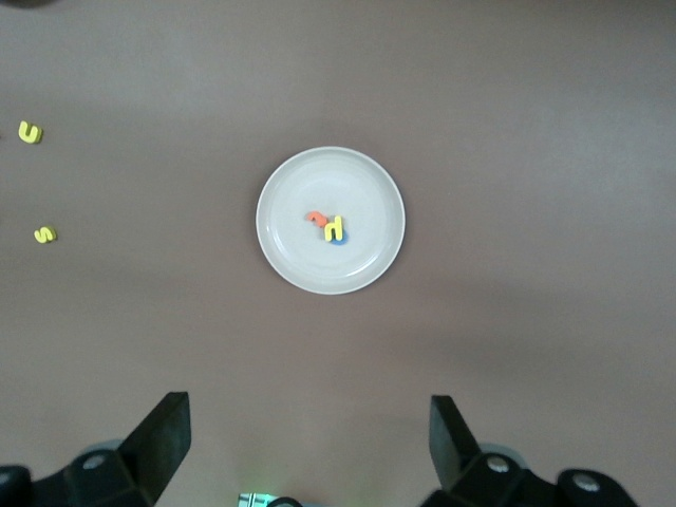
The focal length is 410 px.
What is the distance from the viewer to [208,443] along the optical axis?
653 mm

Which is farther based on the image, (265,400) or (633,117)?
(265,400)

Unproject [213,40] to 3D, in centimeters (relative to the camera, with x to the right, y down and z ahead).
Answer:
(-16.3, -27.6, 52.1)

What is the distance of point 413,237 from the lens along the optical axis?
22.44 inches

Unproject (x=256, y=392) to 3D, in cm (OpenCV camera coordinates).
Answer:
(-13.1, 21.2, 63.0)

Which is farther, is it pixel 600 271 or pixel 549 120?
pixel 600 271

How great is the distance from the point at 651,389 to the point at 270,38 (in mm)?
738

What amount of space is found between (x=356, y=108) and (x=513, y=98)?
0.671 ft

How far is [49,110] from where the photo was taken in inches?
21.43

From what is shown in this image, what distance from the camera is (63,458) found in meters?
0.666

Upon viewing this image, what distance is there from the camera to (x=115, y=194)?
56.8cm

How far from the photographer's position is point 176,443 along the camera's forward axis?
13.8 cm

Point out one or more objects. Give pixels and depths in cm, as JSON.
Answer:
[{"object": "beige plate", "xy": [301, 185], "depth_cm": 55.2}]

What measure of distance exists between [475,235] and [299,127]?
0.925ft

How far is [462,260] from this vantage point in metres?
0.575

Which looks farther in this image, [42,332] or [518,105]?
[42,332]

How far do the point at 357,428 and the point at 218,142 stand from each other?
1.553ft

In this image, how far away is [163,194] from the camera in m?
0.567
